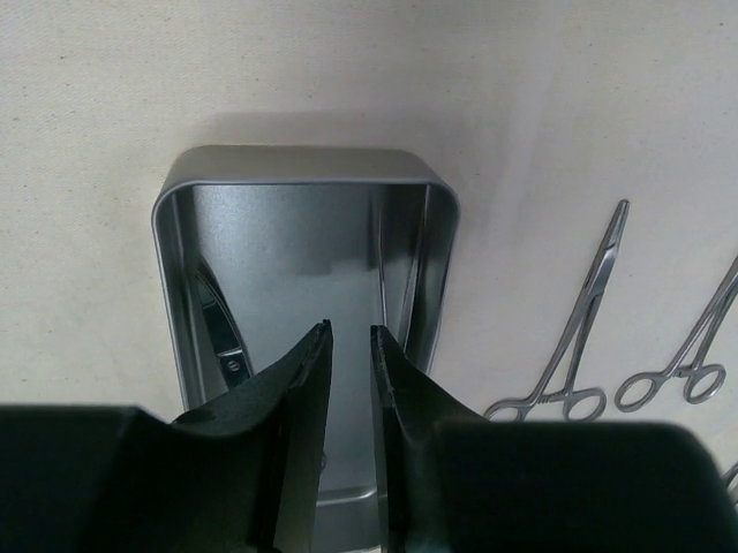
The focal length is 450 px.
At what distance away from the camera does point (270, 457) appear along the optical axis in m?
0.061

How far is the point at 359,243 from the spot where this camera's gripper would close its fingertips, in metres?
0.036

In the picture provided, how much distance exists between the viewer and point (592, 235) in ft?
0.613

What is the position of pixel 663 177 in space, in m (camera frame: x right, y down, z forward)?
(0.119, -0.041, 0.179)

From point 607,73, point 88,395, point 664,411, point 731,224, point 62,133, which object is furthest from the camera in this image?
point 664,411

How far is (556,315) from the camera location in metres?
0.208

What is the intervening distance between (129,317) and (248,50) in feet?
0.336

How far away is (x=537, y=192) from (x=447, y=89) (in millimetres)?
55

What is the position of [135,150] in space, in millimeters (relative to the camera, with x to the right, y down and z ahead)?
(-69, -39, 134)

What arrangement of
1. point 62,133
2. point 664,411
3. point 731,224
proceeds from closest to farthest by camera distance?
point 62,133 < point 731,224 < point 664,411

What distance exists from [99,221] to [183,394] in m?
0.069

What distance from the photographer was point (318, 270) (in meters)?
0.169

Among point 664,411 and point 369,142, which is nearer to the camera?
point 369,142

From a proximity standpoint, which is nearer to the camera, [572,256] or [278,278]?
[278,278]

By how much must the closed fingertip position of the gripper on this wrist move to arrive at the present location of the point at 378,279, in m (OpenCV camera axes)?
(0.010, -0.018, 0.028)

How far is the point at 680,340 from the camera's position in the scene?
0.238m

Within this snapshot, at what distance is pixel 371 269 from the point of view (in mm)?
174

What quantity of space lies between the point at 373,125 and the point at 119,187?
0.082m

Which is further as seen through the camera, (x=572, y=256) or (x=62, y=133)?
(x=572, y=256)

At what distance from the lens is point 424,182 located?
0.132 m

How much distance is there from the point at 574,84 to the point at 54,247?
0.180 m

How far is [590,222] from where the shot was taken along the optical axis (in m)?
0.183

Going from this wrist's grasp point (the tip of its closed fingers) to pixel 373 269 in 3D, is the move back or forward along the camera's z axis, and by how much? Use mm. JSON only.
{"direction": "forward", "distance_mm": 25}

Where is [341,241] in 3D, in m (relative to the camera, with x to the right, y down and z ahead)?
(-0.009, -0.014, 0.165)

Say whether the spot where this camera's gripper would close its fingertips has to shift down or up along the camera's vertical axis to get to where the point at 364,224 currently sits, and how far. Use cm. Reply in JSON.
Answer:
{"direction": "up", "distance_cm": 3.8}

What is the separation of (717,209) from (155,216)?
0.221 m

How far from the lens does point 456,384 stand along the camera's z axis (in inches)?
8.65
